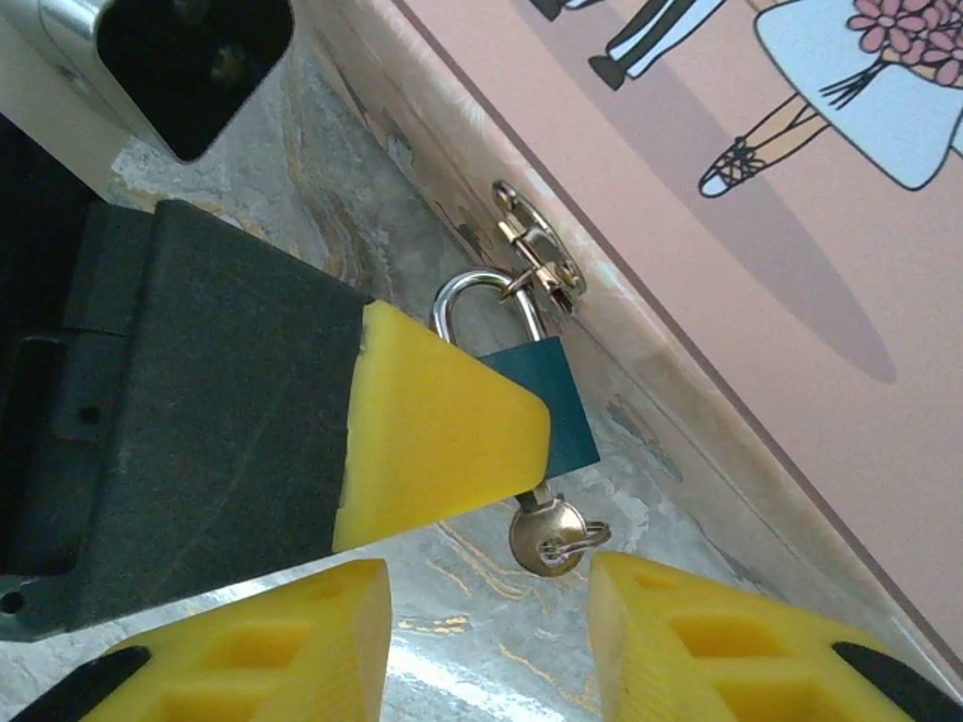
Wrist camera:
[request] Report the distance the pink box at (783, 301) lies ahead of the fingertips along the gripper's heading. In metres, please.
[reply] 0.027
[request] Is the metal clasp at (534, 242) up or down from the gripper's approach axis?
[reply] up
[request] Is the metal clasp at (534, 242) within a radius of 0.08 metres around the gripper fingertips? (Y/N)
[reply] Y
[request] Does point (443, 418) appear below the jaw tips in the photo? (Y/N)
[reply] N
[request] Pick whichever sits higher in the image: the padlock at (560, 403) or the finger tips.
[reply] the padlock at (560, 403)
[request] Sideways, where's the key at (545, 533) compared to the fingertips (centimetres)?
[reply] right: 1.0
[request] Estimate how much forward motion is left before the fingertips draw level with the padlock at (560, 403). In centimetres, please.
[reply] 2.4
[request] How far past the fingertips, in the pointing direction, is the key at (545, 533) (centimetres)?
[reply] 1.5
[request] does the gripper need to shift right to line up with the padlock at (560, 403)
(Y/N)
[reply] Y
